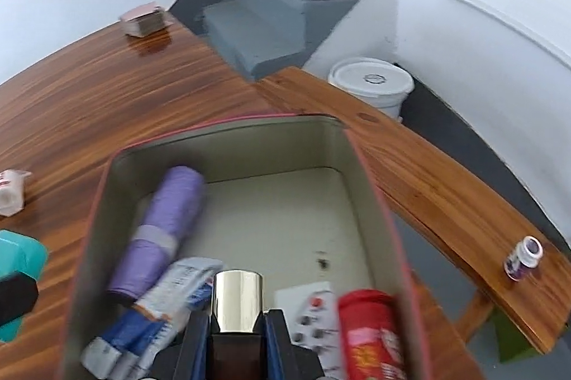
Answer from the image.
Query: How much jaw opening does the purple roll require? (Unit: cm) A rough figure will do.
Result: 3 cm
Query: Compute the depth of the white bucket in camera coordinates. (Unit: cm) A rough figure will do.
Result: 104 cm
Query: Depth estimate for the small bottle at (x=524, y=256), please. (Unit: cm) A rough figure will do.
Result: 42 cm
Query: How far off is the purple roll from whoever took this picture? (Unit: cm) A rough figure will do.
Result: 24 cm
